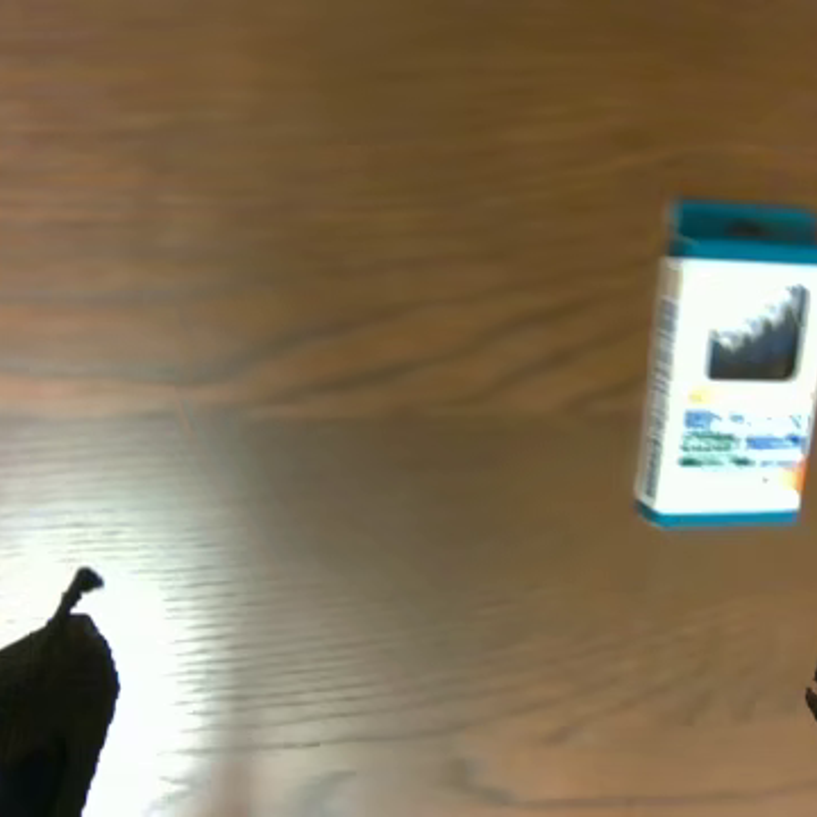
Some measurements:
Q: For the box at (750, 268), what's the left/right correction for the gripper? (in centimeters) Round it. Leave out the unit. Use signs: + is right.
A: 13
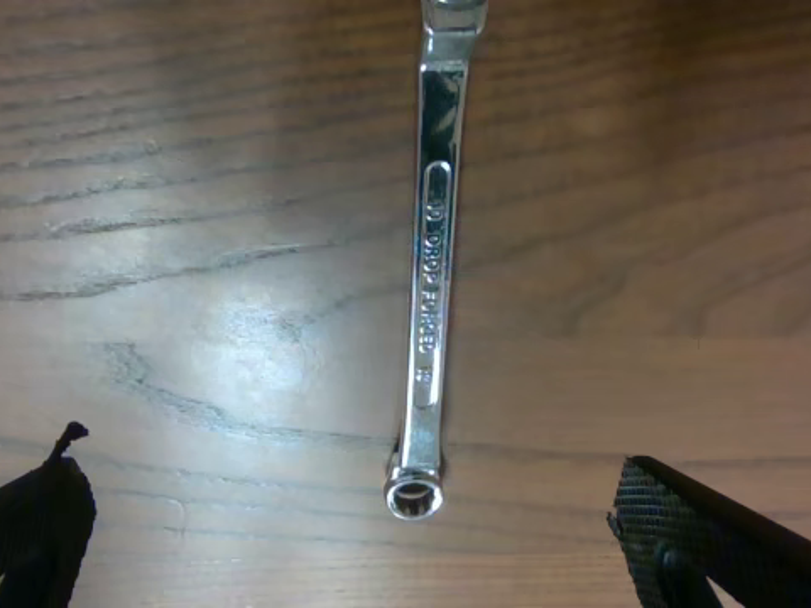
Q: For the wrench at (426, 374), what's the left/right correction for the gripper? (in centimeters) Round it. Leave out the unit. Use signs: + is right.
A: 2
